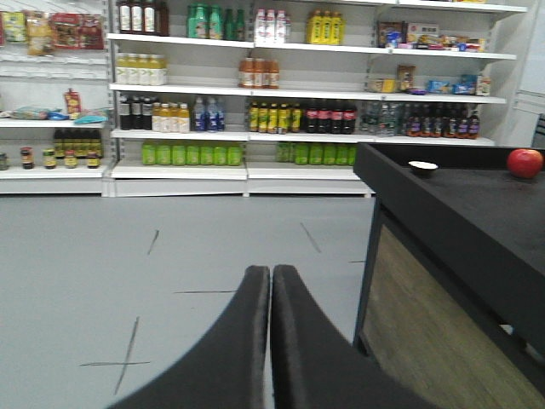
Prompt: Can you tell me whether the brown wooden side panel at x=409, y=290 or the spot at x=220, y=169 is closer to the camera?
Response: The brown wooden side panel at x=409, y=290 is the nearer one.

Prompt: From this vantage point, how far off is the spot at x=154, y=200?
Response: Close to 278.5 centimeters.

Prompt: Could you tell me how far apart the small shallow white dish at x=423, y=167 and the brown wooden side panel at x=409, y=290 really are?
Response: About 35.8 centimeters apart.

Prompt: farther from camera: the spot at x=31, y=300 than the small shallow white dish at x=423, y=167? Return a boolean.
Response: true

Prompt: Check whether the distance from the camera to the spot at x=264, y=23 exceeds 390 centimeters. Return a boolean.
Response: false

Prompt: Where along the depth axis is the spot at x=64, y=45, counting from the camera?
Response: Roughly 279.6 centimeters from the viewpoint.

